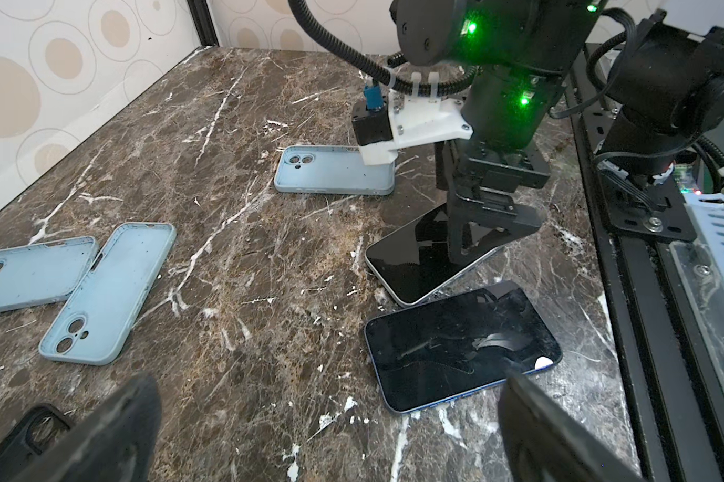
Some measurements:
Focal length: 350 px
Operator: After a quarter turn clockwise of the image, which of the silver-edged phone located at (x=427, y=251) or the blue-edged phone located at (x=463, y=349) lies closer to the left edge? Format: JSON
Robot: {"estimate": "the blue-edged phone"}
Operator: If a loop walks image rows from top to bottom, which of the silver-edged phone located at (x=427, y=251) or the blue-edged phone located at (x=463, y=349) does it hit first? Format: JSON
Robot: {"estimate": "the silver-edged phone"}
